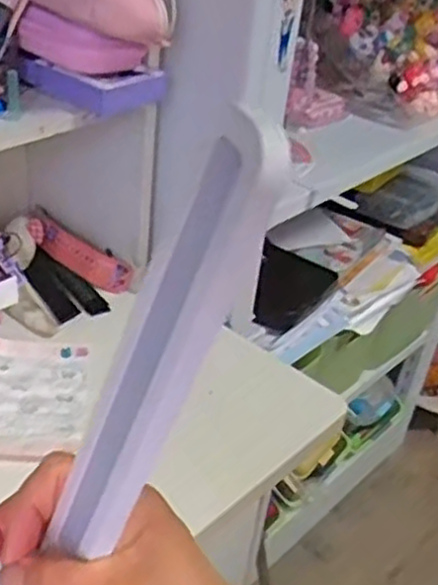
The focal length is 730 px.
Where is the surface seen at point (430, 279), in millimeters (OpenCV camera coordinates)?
(353, -20, 1257)

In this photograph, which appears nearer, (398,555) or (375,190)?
(375,190)

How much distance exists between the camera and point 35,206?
94.1 cm

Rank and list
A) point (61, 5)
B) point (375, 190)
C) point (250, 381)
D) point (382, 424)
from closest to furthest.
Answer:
point (61, 5) < point (250, 381) < point (375, 190) < point (382, 424)

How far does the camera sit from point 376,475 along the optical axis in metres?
1.56

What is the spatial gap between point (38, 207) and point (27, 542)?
712 mm

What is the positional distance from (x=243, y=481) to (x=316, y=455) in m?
0.58

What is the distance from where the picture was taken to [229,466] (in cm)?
85.6

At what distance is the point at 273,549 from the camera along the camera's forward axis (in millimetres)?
1365

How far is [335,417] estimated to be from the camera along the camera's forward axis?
2.597ft

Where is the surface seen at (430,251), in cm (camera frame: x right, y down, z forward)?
(39.2, -7.4, 139.7)

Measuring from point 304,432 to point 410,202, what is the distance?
68.2cm

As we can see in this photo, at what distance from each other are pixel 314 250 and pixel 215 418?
0.44 meters

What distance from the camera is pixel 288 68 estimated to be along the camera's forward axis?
0.75 metres

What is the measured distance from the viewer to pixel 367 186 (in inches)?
52.78

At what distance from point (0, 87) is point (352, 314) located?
2.166 feet

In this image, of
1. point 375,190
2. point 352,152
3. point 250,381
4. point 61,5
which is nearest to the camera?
point 61,5

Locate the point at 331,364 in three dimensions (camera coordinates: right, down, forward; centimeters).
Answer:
(21.2, 13.7, 139.5)

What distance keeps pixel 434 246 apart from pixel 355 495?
0.54m

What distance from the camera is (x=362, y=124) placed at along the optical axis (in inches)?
44.66

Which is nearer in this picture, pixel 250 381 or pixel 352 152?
pixel 250 381

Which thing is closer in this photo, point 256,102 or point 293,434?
point 256,102

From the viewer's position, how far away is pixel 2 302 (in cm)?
72.8
